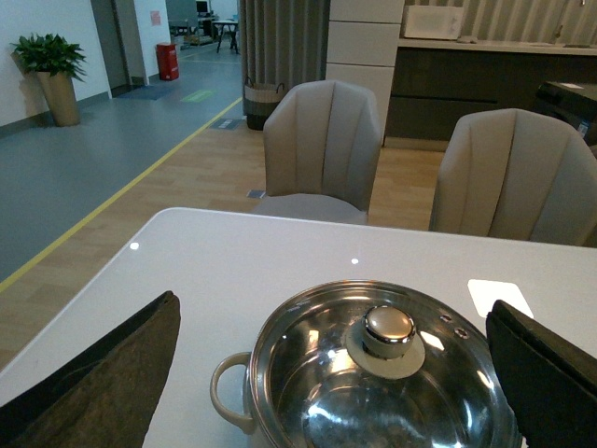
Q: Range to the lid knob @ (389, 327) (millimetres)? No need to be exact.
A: ~318 millimeters
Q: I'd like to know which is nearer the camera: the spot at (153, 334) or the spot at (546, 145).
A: The spot at (153, 334)
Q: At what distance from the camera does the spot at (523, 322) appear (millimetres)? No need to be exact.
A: ~88 millimeters
